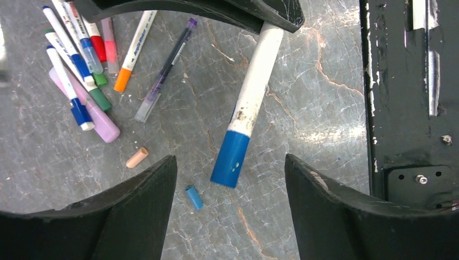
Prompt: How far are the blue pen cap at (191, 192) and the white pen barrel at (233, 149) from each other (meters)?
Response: The distance separating the blue pen cap at (191, 192) and the white pen barrel at (233, 149) is roughly 0.195m.

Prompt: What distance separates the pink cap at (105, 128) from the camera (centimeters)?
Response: Looking through the camera, the pink cap at (105, 128) is about 29.1cm away.

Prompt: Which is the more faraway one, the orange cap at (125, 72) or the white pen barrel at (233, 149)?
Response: Comparing the orange cap at (125, 72) with the white pen barrel at (233, 149), the object at greater depth is the orange cap.

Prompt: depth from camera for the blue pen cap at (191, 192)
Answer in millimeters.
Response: Looking through the camera, the blue pen cap at (191, 192) is about 303mm away.

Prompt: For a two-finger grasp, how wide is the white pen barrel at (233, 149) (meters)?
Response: The width across the white pen barrel at (233, 149) works out to 0.014m.

